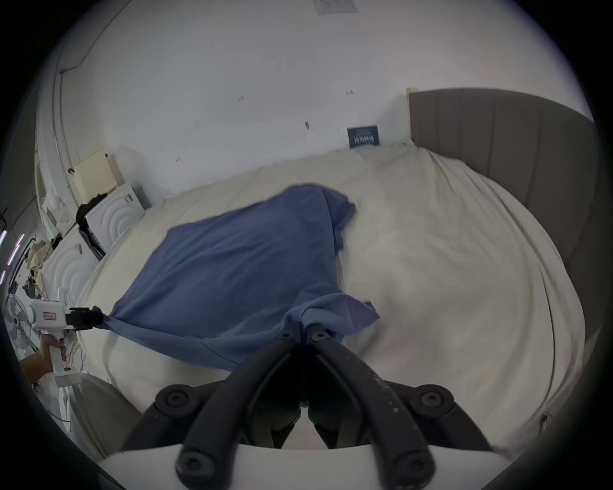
Relative to the camera, the spot at pixel [172, 228] sits at a depth of 551 millimeters.
The distance between the camera and the spot at pixel [437, 271] comes out to 217 millimeters.
The spot at pixel [437, 271] and the spot at pixel [244, 243] sit about 343 millimeters from each other.
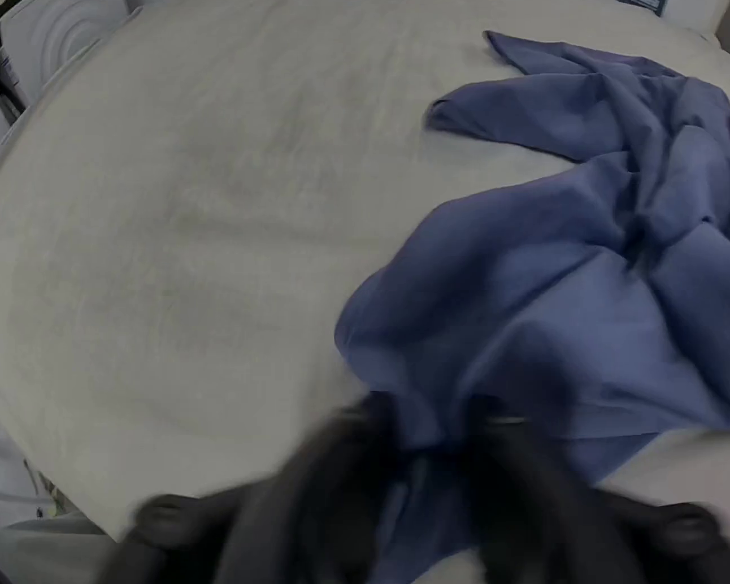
Relative to the camera, the spot at pixel [625, 245] sits at a depth of 120 millimeters.
The distance between the camera and the spot at pixel [537, 34] comes out to 239 millimeters.
The spot at pixel [201, 87] and the spot at pixel [305, 250] sit about 218 millimeters from each other.
